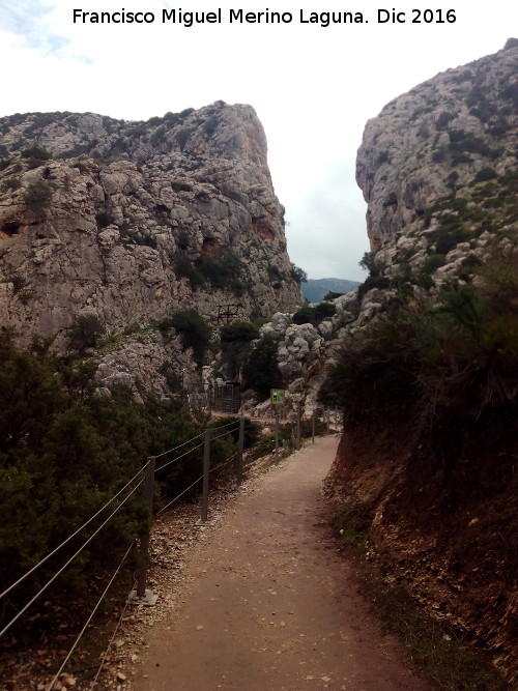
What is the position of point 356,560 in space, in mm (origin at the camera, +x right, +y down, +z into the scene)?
(1239, 2726, 5602)

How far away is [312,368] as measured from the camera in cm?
3769

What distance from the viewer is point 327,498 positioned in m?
9.09

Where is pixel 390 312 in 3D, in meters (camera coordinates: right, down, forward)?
(2.43, -0.62, 8.22)

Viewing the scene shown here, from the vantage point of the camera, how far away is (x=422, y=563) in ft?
14.3

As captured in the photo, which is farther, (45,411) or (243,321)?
(243,321)

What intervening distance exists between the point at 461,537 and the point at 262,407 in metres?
33.6

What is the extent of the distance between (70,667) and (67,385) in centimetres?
432

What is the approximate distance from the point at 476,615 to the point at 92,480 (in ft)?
12.3

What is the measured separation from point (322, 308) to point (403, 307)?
4177 cm

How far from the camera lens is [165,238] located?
170ft

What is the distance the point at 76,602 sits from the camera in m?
4.03

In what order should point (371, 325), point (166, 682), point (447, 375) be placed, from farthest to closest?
point (371, 325) > point (447, 375) > point (166, 682)

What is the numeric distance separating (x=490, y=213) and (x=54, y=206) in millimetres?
42942

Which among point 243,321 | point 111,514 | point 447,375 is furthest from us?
point 243,321

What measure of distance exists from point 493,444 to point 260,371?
122 ft

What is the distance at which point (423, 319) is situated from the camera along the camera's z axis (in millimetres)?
6145

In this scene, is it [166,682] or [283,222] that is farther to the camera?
[283,222]

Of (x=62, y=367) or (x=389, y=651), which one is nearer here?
(x=389, y=651)

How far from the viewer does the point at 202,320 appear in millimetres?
50156

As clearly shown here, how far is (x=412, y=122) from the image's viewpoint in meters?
78.2

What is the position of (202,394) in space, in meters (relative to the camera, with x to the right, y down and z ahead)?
(-5.49, 4.74, 43.06)

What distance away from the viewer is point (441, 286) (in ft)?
20.0
